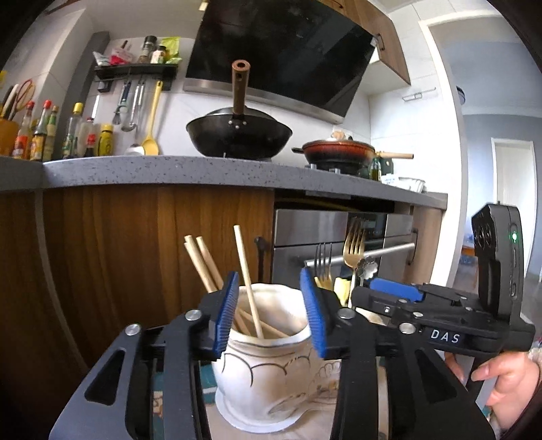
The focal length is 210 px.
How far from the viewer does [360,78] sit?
2.907ft

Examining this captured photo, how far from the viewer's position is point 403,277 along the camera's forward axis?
2.307 feet

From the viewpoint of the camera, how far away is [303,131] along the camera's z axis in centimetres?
103.6

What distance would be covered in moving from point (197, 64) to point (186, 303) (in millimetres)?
883

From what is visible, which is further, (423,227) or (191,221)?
(423,227)

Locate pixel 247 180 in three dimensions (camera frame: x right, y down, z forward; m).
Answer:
(-0.040, -0.070, 0.337)

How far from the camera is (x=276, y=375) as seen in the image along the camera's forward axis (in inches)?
4.45

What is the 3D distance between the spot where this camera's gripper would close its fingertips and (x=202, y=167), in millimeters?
235

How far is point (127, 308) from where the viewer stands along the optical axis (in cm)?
29.7

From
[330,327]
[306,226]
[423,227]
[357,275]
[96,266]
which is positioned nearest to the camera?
[330,327]

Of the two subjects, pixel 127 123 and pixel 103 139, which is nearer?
pixel 103 139

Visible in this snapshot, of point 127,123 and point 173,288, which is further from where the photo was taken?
point 127,123

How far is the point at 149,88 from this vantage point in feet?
2.089

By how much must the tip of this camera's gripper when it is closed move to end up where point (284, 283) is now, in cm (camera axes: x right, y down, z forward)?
(2.9, 9.4, 30.8)

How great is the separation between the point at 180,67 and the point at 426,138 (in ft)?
4.444

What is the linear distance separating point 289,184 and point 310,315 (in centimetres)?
30.2

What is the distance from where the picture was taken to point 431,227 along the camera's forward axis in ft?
2.591

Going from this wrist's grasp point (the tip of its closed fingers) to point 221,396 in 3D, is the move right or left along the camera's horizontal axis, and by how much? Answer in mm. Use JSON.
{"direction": "left", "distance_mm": 53}

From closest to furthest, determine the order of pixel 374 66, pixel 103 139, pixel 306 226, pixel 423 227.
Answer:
pixel 306 226 < pixel 103 139 < pixel 423 227 < pixel 374 66

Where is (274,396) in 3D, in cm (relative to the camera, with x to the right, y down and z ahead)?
(0.2, 12.5, 11.3)

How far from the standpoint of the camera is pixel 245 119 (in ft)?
1.629

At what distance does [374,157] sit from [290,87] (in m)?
0.520

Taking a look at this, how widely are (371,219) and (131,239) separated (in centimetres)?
57.0

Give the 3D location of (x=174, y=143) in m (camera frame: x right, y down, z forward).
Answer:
(-0.411, -0.340, 0.773)

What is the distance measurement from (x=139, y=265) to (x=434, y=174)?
131.8 cm

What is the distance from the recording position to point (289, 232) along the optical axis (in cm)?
42.3

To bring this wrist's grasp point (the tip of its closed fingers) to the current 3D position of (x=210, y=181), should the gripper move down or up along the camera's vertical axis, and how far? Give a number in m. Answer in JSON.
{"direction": "up", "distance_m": 0.100}
